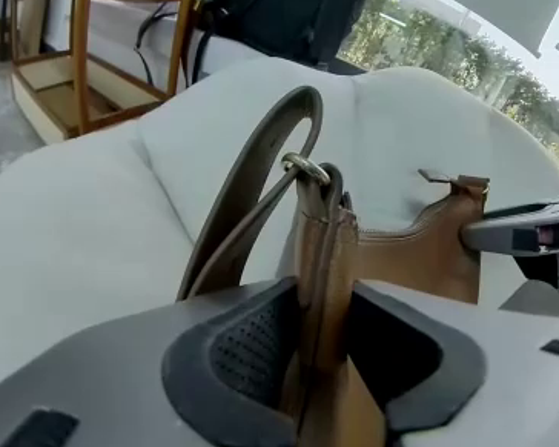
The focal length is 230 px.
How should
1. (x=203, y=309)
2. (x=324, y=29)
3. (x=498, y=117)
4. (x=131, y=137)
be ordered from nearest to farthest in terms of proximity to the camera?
(x=203, y=309) < (x=131, y=137) < (x=498, y=117) < (x=324, y=29)

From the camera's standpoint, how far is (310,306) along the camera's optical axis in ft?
0.34

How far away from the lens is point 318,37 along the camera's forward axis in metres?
0.39

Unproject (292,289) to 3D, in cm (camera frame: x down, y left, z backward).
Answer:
(3.0, -0.5, -10.5)

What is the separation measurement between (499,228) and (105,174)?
321 mm

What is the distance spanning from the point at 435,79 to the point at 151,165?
389 millimetres

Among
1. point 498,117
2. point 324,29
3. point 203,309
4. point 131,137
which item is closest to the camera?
point 203,309

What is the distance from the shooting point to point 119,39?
54.3cm

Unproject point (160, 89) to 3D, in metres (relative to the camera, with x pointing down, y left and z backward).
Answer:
(-0.370, 0.368, -0.586)

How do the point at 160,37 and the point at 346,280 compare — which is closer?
the point at 346,280

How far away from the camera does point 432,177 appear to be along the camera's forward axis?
0.25m

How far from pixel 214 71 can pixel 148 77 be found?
25.4 cm

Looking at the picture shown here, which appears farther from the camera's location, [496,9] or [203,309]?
[496,9]

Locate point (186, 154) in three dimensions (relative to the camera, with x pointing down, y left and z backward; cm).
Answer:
(-5.5, 7.9, -18.5)

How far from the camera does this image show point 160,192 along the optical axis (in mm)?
178

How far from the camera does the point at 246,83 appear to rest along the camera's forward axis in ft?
0.67

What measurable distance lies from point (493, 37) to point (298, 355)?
2.870 ft

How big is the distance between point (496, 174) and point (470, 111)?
108mm

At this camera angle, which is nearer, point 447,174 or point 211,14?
point 447,174

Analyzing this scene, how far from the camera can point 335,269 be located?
3.98 inches

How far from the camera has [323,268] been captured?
0.334 ft

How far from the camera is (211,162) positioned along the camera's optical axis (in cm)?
19.2

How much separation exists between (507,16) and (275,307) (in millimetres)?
834
